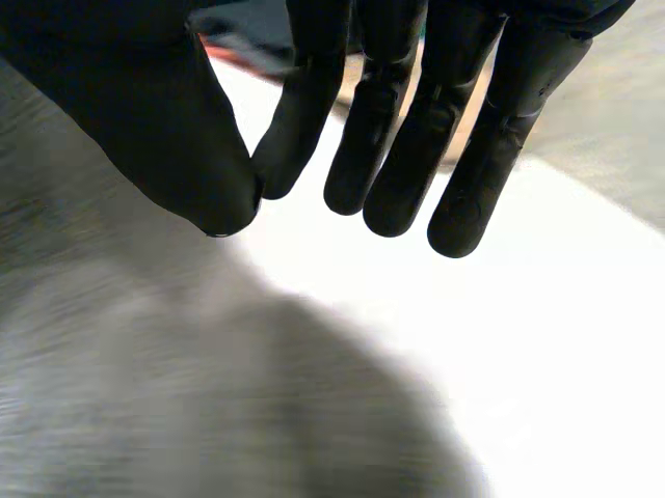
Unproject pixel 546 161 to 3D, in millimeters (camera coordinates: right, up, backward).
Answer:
(326, 127, -610)

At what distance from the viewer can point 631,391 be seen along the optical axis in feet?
0.683

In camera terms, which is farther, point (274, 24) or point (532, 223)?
point (274, 24)

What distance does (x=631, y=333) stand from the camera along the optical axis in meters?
0.252

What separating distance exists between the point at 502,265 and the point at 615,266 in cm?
12.9

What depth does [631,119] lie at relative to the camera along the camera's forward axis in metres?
0.510

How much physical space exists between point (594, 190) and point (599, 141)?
65mm

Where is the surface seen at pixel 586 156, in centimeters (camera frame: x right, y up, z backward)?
(35.5, 12.4, -55.9)

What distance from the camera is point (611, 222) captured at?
1.454 feet

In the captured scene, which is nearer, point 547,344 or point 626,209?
point 547,344

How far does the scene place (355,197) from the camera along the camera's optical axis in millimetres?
137

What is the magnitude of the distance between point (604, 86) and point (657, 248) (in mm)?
250

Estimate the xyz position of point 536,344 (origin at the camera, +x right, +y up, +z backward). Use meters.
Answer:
(0.113, -0.054, -0.222)

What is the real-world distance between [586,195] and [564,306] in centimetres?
32.6

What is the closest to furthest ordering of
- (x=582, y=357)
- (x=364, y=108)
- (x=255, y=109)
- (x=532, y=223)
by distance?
(x=364, y=108) → (x=582, y=357) → (x=532, y=223) → (x=255, y=109)

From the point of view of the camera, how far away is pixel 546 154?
2.006ft

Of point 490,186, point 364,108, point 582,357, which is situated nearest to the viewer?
point 490,186

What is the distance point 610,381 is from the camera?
21.1 cm

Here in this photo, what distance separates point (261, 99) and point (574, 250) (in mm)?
344

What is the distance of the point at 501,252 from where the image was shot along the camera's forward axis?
29.4cm

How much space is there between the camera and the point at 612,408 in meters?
0.198

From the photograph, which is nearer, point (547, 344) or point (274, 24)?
point (547, 344)

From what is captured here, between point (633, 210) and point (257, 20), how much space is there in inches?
20.51
